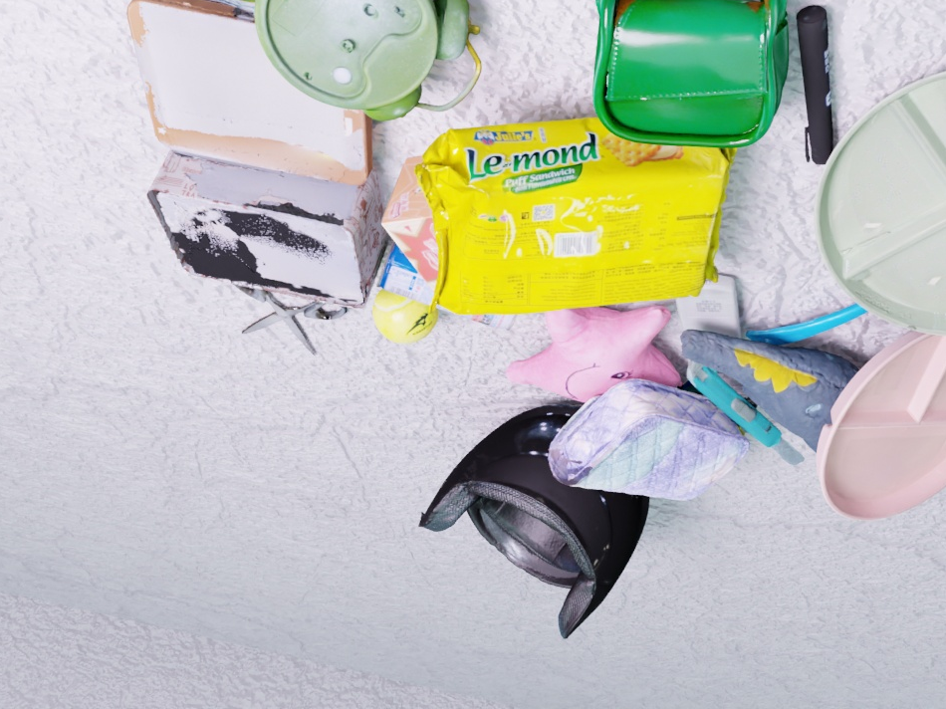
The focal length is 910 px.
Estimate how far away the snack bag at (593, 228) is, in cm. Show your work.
Edges: (416, 177), (734, 153)
Physical size across the line of sight ≈ 24.5 cm
Size in the image = √((734 − 416)² + (177 − 153)²) = 319 px
Depth = focal length × physical size / size in the image = 910 × 24.5 / 319 = 69.9 cm
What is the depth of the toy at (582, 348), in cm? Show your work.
Edges: (506, 377), (661, 351)
Physical size across the line of sight ≈ 16.0 cm
Size in the image = √((661 − 506)² + (377 − 351)²) = 157 px
Depth = focal length × physical size / size in the image = 910 × 16.0 / 157 = 92.7 cm
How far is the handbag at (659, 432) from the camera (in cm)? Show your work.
Edges: (562, 427), (746, 454)
Physical size across the line of sight ≈ 19.5 cm
Size in the image = √((746 − 562)² + (454 − 427)²) = 186 px
Depth = focal length × physical size / size in the image = 910 × 19.5 / 186 = 95.4 cm
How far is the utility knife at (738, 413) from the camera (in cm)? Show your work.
Edges: (688, 364), (802, 462)
Physical size across the line of sight ≈ 15.9 cm
Size in the image = √((802 − 688)² + (462 − 364)²) = 150 px
Depth = focal length × physical size / size in the image = 910 × 15.9 / 150 = 96.5 cm
